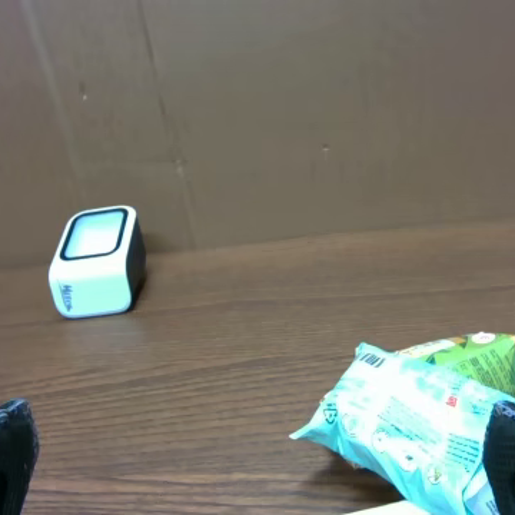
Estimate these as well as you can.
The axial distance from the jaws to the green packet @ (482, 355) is 17.0 centimetres.
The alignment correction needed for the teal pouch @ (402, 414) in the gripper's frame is 7.9 centimetres to the right and 11.4 centimetres down.
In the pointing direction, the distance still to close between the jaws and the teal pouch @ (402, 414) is 12.4 centimetres.
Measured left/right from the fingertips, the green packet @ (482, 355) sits 14.2 centimetres to the right.
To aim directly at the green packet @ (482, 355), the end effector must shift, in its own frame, down.
